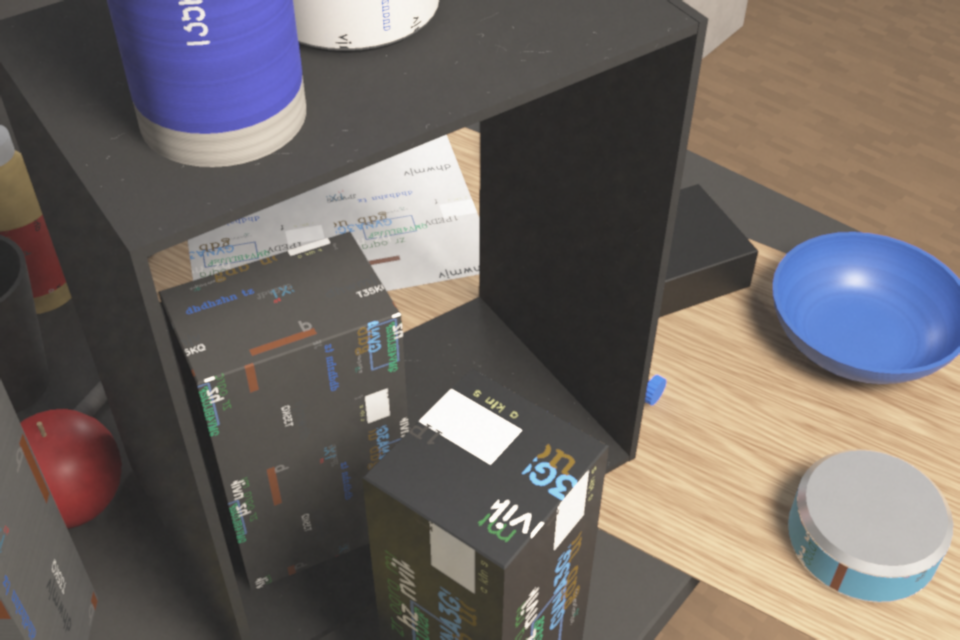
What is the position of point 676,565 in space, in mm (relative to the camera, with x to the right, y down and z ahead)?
(111, 139, 671)

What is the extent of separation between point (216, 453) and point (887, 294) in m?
0.48

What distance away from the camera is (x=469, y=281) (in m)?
0.83

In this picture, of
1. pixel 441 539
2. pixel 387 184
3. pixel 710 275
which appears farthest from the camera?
pixel 387 184

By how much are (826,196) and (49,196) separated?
1842 mm

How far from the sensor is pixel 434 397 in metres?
0.75

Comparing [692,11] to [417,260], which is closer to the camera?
[692,11]

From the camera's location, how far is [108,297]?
49.1 centimetres

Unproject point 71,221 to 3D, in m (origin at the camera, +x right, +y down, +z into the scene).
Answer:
(-0.170, -0.041, 0.491)

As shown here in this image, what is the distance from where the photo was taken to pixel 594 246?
649 mm

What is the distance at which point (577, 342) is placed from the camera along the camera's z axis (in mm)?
714

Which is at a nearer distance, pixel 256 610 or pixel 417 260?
pixel 256 610

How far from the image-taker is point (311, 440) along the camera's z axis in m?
0.59

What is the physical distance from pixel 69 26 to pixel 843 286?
539 mm

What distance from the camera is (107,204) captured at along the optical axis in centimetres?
41.6

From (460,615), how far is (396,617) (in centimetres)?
5.6

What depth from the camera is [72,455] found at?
0.65 metres
